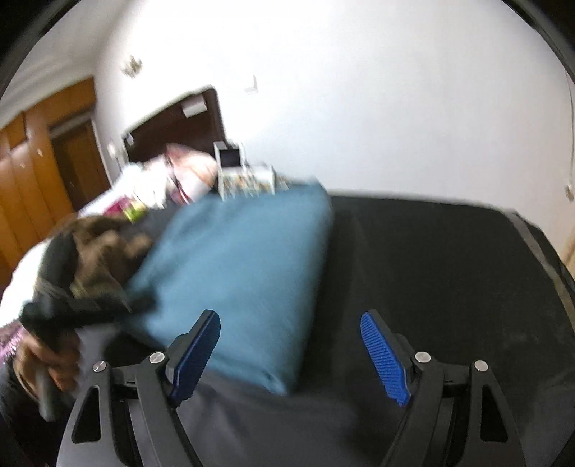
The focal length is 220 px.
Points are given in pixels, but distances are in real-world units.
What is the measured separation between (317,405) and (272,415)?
0.123 ft

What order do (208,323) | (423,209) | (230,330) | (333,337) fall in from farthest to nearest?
(423,209) → (333,337) → (230,330) → (208,323)

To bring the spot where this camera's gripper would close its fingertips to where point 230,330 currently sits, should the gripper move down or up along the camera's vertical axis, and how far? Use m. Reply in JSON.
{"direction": "down", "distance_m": 0.029}

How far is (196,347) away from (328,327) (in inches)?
6.05

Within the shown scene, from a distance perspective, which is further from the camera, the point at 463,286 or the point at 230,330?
the point at 463,286

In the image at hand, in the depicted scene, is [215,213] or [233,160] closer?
[215,213]

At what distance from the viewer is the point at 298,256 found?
0.23m

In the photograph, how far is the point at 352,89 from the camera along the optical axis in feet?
2.21

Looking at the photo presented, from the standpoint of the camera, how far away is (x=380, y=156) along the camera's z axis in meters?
0.79

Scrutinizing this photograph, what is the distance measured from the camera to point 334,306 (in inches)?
8.88

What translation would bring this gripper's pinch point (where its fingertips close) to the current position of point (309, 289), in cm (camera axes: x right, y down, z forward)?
(1.6, -0.1, 7.8)

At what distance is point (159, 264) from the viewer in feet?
0.86

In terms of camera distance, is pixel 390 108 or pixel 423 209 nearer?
pixel 423 209

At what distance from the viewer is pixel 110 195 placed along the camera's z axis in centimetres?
120.5

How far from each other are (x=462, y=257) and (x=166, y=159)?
178.0 cm

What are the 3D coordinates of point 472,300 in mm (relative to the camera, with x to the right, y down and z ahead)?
(215, 59, 194)

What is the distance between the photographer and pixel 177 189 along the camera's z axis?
1200 millimetres

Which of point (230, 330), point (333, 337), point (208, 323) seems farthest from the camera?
point (333, 337)

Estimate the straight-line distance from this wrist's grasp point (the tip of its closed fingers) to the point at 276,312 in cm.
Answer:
5.6

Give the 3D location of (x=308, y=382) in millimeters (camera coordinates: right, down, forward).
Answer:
(13, 112, 164)

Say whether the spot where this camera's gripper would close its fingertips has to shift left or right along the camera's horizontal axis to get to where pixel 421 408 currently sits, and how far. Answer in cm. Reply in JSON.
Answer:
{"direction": "right", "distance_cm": 3.6}

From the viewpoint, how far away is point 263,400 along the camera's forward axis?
0.507 ft

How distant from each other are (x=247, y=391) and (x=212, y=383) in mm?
35

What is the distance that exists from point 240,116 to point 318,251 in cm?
107.1

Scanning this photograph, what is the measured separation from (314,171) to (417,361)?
3.323 ft

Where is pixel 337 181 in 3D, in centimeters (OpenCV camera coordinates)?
(20.8, -32.0, 95.7)

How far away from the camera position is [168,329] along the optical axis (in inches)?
7.27
